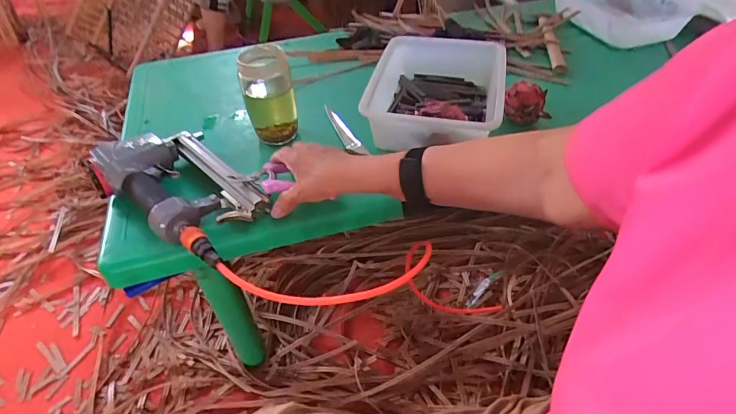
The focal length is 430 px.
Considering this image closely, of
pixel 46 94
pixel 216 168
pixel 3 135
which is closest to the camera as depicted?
pixel 216 168

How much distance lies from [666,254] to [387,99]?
2.433 ft

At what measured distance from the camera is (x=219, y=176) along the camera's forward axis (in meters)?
0.599

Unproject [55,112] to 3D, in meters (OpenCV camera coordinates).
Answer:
(-1.245, -0.378, 1.710)

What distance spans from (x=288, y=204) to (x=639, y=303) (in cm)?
40.8

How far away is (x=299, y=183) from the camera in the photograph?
53.3 cm

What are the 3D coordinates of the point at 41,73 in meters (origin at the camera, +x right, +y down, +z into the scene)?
(-1.434, -0.587, 1.887)

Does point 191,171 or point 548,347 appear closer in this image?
point 191,171

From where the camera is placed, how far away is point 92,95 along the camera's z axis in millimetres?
1801

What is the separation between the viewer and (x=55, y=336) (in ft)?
3.331

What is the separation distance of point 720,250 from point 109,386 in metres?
1.095

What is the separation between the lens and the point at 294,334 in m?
0.979

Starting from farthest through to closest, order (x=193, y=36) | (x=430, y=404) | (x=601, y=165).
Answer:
(x=193, y=36) → (x=430, y=404) → (x=601, y=165)

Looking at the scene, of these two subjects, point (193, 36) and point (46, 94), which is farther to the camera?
point (193, 36)

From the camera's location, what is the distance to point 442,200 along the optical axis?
47.5 centimetres

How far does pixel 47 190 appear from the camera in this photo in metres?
1.383

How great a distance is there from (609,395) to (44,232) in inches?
58.74

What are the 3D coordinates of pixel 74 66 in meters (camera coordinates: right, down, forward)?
(-1.385, -0.662, 2.027)

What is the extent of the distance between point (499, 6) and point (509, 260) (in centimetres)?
71.3

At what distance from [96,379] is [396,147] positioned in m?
0.838

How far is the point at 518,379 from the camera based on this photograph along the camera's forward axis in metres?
0.899

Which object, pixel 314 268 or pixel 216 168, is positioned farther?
pixel 314 268

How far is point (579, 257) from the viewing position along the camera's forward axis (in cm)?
112.9
